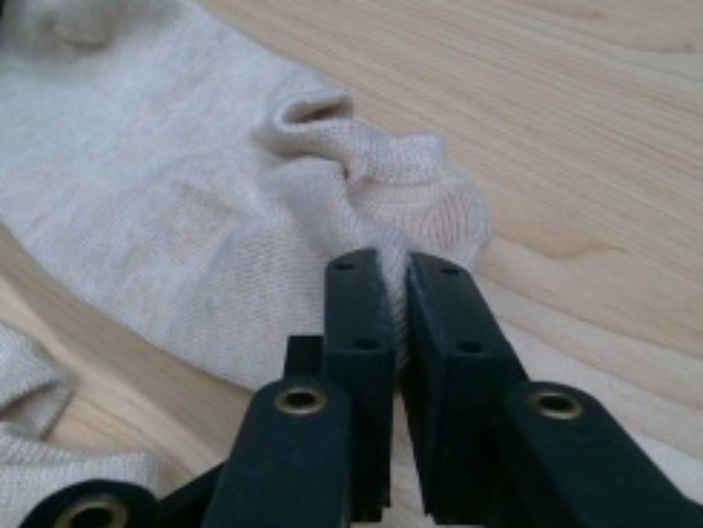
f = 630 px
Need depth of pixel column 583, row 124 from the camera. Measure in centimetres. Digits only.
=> 18.7
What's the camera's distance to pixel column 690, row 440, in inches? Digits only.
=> 5.0
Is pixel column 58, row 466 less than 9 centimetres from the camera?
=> no
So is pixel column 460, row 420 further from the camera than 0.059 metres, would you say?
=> yes
